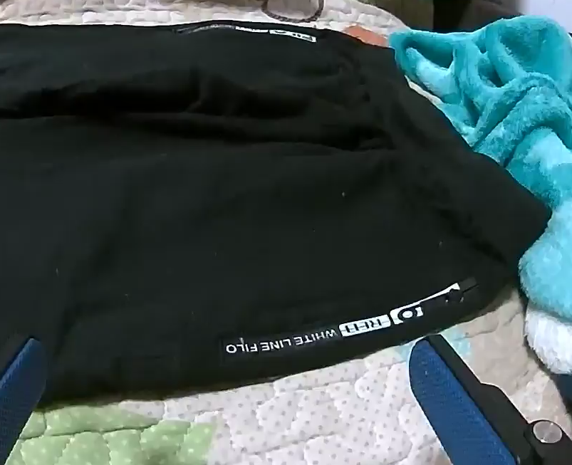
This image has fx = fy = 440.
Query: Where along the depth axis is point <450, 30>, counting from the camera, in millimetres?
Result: 542 millimetres
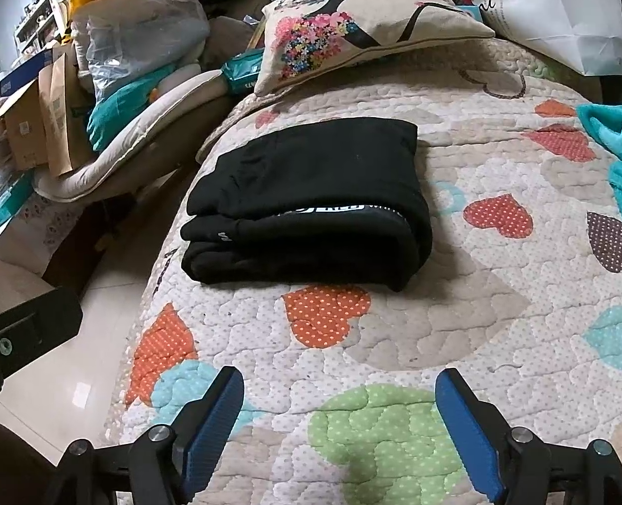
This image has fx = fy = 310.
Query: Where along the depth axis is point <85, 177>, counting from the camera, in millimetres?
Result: 585 millimetres
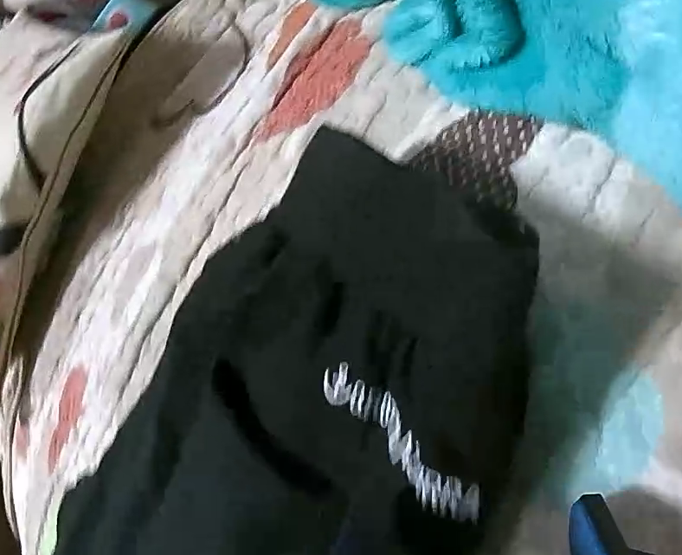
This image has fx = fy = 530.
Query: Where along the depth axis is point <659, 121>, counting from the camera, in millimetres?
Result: 99 millimetres
